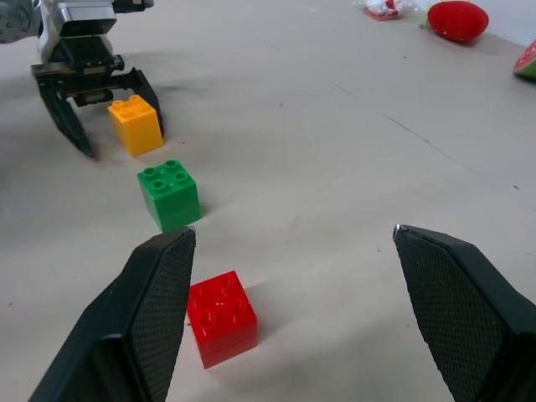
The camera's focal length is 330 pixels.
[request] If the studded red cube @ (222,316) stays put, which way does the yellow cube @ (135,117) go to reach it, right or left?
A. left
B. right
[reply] B
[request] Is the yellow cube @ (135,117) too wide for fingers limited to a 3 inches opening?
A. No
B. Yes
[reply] A
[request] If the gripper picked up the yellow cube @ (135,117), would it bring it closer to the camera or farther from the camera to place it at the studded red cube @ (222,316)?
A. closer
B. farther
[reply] A
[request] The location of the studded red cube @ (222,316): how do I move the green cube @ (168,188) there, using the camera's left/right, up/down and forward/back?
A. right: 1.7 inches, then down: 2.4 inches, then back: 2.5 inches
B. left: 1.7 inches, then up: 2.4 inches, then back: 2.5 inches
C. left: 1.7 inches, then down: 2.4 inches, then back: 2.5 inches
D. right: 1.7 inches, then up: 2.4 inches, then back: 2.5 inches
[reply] A
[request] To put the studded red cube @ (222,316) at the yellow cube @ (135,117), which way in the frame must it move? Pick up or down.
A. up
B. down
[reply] A
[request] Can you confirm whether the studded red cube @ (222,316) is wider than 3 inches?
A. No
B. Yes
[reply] A
